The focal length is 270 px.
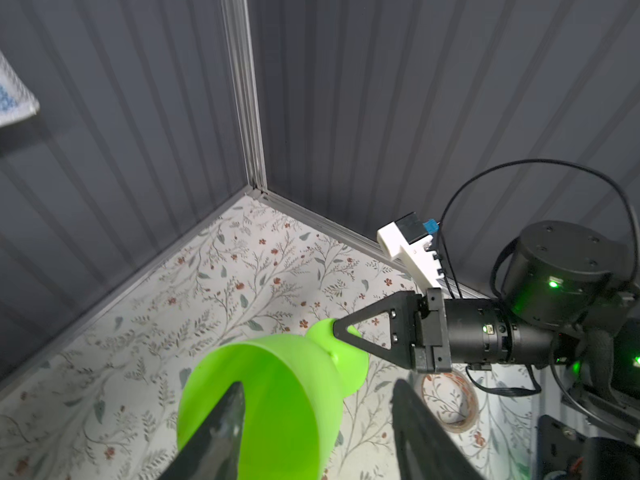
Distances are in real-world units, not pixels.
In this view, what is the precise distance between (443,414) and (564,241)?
13.21 inches

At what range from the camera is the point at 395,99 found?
47.2 cm

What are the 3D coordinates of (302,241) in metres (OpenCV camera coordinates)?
(-0.040, 0.004, 0.634)

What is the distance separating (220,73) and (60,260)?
0.436m

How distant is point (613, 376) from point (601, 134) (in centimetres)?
31.4

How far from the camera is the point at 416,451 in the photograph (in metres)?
0.072

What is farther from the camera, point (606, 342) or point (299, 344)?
point (606, 342)

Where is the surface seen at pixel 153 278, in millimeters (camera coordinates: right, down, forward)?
(-339, 73, 548)

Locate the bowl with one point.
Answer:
[286,397]

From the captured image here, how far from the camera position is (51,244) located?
0.423 m

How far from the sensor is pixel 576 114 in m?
0.363

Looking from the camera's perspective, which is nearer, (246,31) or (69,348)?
(69,348)

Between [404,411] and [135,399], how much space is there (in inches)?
19.18

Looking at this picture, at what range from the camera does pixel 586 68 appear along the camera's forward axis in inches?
13.13

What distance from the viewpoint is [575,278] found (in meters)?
0.184

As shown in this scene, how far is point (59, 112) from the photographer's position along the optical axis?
372mm

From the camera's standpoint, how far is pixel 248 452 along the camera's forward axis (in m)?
0.165
